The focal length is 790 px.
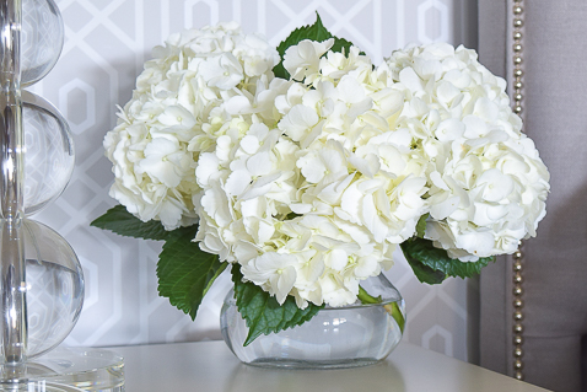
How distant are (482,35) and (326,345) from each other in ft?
1.79

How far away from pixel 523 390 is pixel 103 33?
670mm

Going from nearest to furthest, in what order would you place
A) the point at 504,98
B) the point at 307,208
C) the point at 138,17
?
the point at 307,208 < the point at 504,98 < the point at 138,17

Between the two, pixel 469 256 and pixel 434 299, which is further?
pixel 434 299

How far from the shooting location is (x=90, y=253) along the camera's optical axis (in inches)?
40.8

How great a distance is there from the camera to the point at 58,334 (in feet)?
2.25

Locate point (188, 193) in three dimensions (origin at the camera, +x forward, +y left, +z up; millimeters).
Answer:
(781, 101, 2)

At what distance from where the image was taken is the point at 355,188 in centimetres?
63

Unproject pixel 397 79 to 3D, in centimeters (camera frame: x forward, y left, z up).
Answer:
(73, -10, 11)

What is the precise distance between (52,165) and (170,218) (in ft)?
0.42

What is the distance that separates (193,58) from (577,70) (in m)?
0.53

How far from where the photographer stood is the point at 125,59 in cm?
104

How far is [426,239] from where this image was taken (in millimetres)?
755

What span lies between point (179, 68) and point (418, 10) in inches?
18.2

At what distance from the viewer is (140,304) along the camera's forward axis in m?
1.05

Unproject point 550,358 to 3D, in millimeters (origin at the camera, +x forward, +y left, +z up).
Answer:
(1053, -347, -219)

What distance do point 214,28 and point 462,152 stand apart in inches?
13.0

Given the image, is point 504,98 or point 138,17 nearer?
point 504,98

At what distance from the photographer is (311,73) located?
72 cm

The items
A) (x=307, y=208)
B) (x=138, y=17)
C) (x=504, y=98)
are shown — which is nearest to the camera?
(x=307, y=208)

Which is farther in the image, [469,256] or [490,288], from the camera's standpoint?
[490,288]

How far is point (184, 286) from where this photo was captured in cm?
76

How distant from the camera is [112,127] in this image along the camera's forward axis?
103cm
